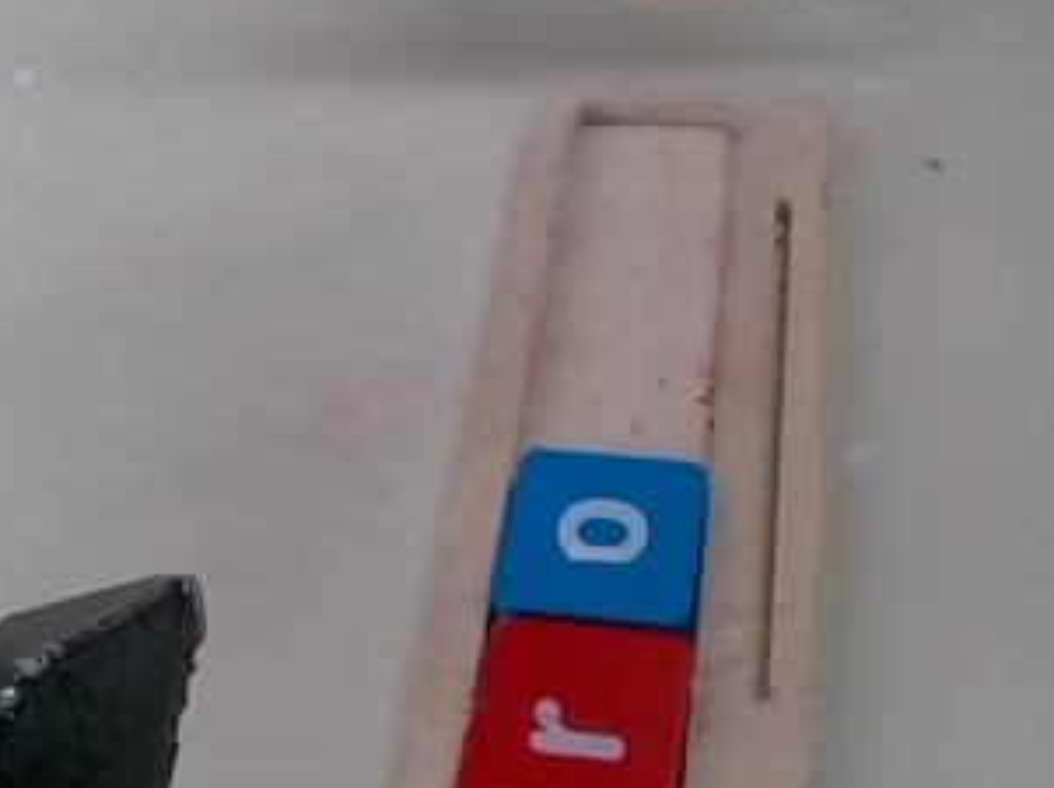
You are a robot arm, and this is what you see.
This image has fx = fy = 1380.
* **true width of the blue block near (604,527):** 3 cm
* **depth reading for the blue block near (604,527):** 22 cm
